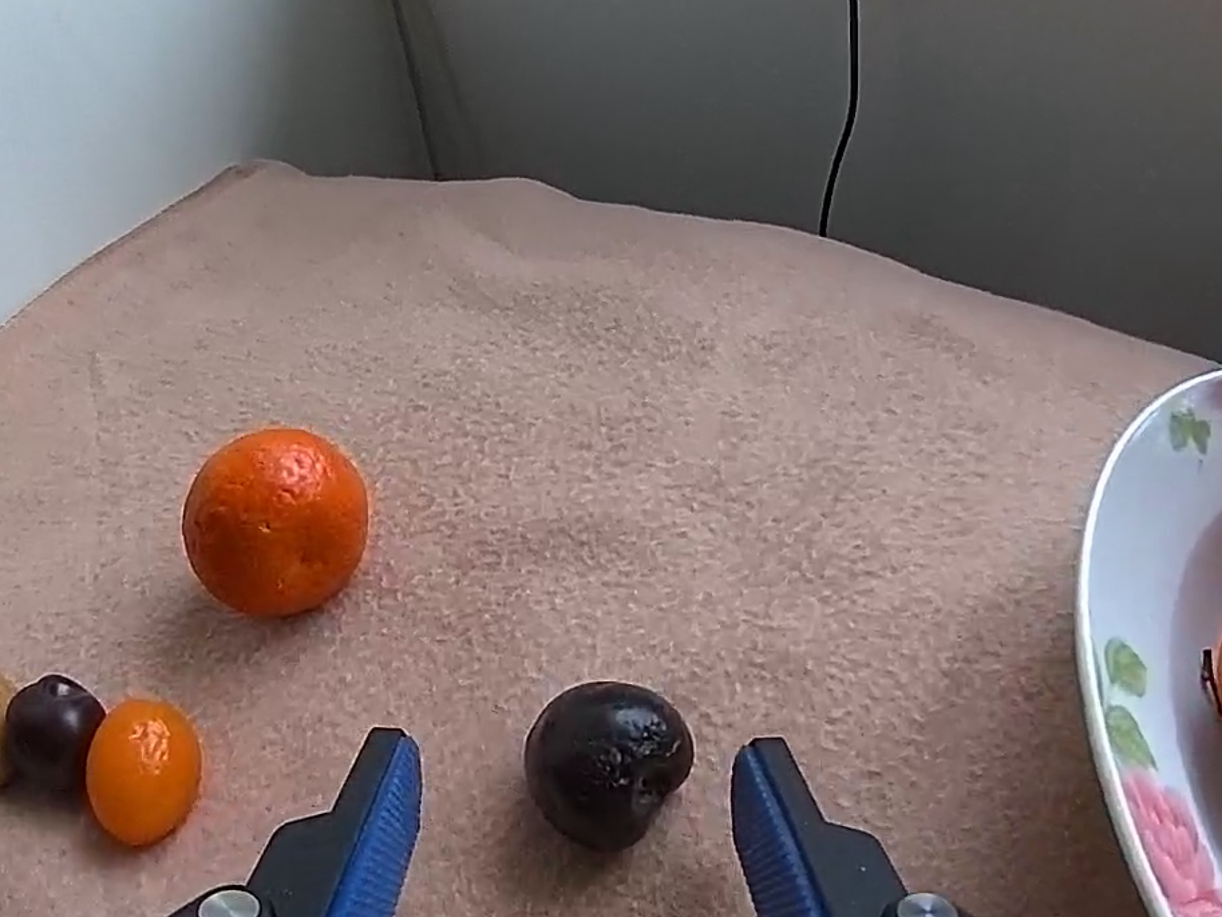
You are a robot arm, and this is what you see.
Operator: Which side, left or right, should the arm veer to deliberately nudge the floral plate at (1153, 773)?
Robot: Right.
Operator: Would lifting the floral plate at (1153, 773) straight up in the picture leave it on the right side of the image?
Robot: Yes.
